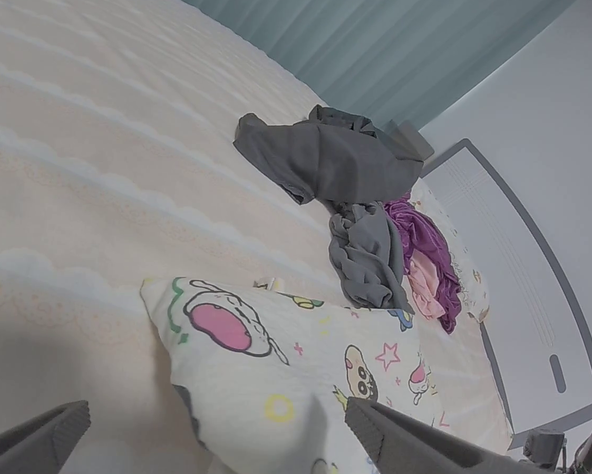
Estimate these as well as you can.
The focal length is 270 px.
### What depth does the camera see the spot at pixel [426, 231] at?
20.9 inches

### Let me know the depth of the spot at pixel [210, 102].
12.8 inches

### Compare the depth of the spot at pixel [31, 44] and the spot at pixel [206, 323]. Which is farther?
the spot at pixel [31, 44]

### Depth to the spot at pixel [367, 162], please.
14.1 inches

